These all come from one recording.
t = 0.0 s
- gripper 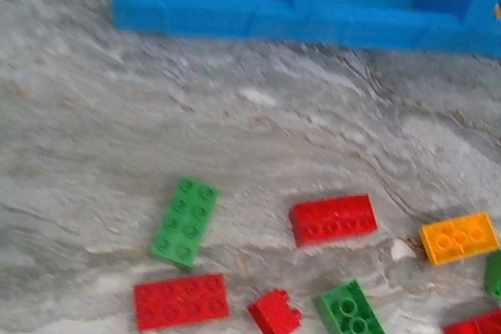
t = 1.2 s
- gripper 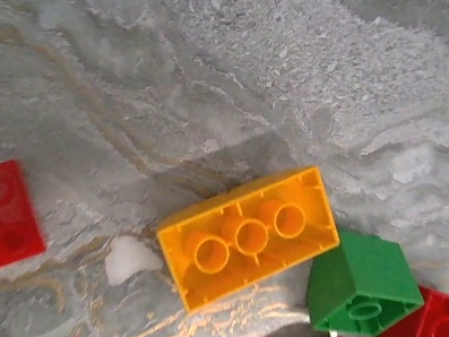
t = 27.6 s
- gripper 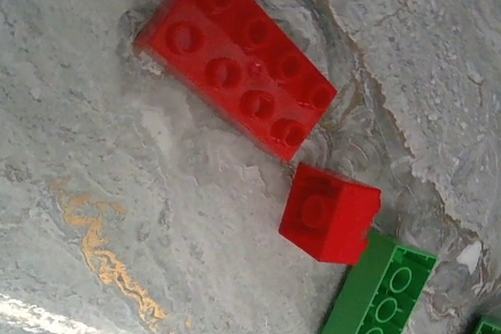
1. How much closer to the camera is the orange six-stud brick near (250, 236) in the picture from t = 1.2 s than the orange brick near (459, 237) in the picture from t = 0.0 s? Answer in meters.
0.21 m
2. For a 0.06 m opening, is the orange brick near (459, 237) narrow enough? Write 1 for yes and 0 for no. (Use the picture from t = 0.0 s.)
1
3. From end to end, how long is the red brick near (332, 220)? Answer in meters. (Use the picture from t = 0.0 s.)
roughly 0.07 m
